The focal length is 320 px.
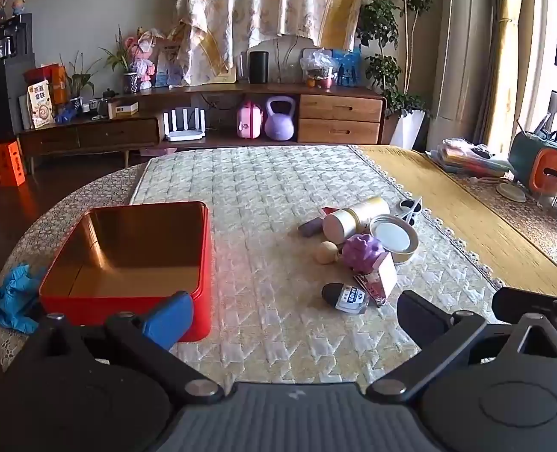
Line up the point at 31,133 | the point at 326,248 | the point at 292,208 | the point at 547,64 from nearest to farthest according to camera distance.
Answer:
1. the point at 326,248
2. the point at 292,208
3. the point at 547,64
4. the point at 31,133

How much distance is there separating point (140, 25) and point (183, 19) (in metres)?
0.36

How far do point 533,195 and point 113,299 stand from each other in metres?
0.89

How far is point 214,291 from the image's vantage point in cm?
36.9

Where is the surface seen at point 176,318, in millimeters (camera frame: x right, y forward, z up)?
(-40, 118, -36)

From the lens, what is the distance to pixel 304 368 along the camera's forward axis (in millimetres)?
281

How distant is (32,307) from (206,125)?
1.92 meters

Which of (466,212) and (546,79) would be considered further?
(546,79)

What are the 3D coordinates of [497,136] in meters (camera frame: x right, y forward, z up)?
(1.302, 1.530, 0.533)

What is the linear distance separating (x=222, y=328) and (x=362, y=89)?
1989 millimetres

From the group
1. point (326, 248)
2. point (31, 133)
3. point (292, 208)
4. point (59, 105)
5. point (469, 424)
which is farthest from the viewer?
point (59, 105)

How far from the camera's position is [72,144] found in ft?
5.75

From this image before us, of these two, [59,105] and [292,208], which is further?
[59,105]

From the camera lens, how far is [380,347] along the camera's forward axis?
11.69 inches

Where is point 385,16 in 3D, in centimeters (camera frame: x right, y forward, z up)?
(61.6, 152.0, 123.9)

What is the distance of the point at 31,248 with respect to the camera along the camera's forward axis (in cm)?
42.1

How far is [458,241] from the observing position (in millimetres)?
460

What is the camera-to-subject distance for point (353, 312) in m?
0.33

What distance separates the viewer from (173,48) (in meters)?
1.77

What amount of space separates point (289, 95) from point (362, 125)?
1.548 feet

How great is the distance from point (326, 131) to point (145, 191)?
4.732 feet

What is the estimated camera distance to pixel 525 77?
1.31 meters

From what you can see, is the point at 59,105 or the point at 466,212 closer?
the point at 466,212
